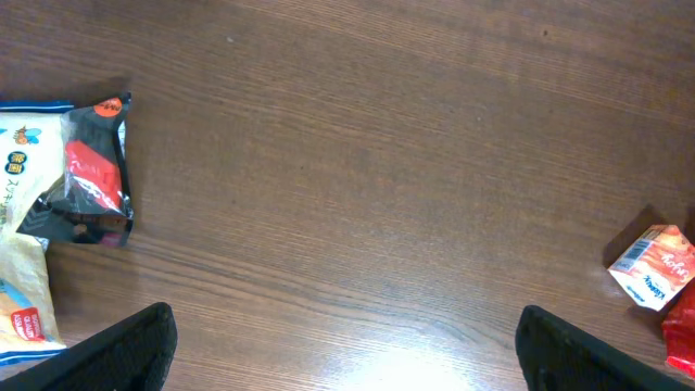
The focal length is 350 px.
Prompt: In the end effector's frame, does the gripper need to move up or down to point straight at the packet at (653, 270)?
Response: Go down.

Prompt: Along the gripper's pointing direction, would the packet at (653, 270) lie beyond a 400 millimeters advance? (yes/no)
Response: no

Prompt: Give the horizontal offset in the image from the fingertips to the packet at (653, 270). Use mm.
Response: Best guess: 316 millimeters right.

